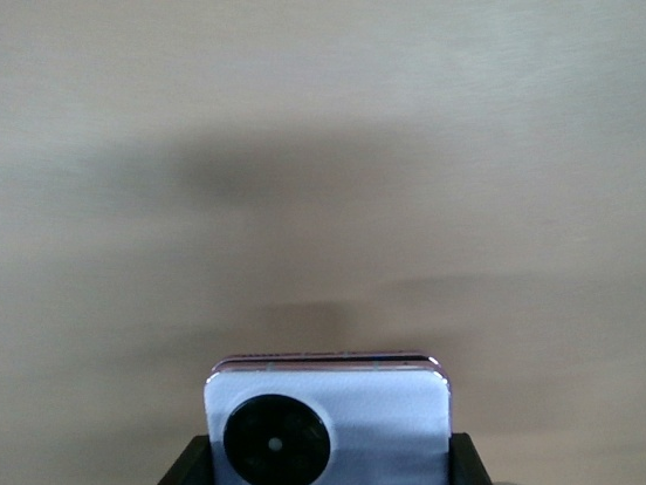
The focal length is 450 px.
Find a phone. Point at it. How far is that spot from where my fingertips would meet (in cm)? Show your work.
Where the fingertips would meet: pixel (332, 448), depth: about 16.4 cm
Phone: pixel (329, 442), depth: about 12.9 cm
Ahead = object depth - fingertip depth = 12.9 - 16.4 = -3.5 cm
Right of the fingertips: about 0.1 cm
Down from the fingertips: about -1.4 cm
Distance = sqrt(ahead^2 + right^2 + down^2) = sqrt((-3.5)^2 + 0.1^2 + (-1.4)^2) = 3.8 cm
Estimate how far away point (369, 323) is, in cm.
21.6
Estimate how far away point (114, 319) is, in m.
0.219
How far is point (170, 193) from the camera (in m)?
0.199
